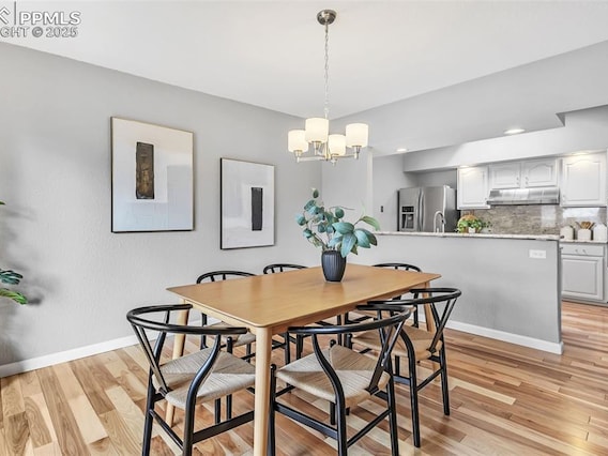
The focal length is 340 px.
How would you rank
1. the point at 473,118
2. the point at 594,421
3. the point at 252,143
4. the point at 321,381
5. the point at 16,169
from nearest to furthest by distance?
1. the point at 321,381
2. the point at 594,421
3. the point at 16,169
4. the point at 473,118
5. the point at 252,143

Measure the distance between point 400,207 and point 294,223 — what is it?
2.37m

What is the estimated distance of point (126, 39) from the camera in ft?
8.06

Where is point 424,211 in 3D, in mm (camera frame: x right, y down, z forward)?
(2015, -280, 5793)

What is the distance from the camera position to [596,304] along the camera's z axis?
4669 mm

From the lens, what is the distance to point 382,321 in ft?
4.52

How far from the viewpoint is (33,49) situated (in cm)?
256

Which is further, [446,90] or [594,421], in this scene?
[446,90]

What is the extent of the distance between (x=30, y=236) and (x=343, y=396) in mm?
2651

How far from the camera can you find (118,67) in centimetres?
292

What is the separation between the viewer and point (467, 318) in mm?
3562

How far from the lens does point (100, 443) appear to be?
5.74 feet

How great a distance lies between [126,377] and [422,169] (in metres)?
5.32

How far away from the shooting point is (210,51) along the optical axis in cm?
268

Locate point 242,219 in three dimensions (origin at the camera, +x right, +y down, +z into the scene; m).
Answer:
(-0.72, -0.09, 3.93)

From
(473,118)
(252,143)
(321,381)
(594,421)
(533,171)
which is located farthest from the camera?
(533,171)

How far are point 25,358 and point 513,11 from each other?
169 inches

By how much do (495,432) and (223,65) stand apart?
325 cm

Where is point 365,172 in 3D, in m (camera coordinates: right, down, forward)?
(0.78, -0.71, 4.39)

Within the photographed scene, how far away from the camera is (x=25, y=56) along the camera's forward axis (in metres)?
2.53

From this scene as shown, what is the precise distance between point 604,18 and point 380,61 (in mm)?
1474

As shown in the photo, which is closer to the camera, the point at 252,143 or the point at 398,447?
the point at 398,447

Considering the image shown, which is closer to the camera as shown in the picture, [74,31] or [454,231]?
[74,31]
